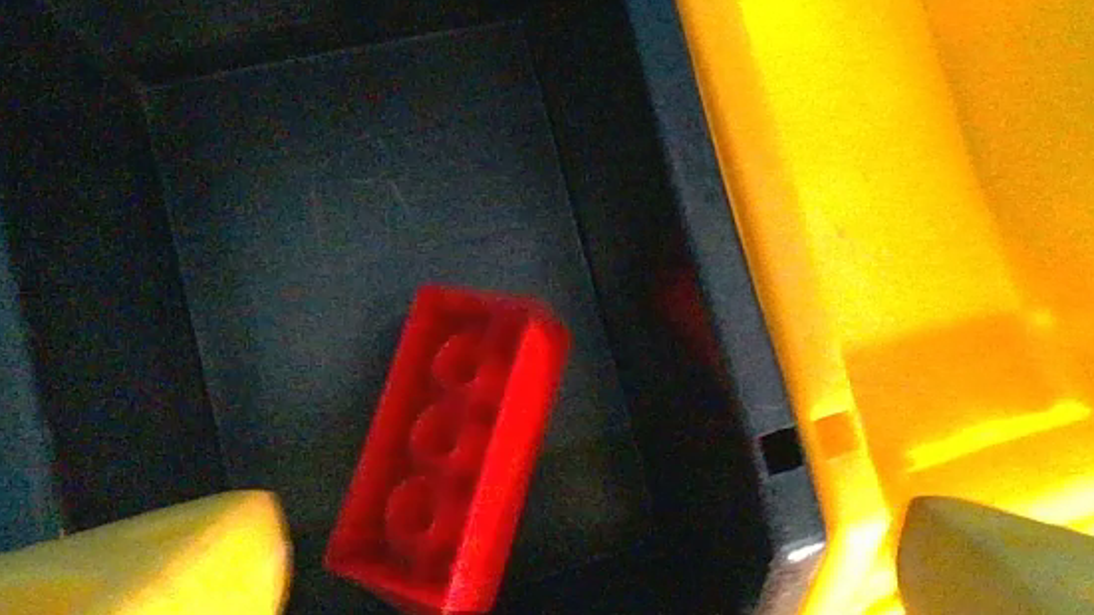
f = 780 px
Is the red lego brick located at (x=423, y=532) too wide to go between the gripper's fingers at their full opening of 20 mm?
yes
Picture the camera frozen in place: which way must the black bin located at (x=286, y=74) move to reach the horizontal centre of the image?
right
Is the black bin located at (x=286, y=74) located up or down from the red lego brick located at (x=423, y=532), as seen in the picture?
up
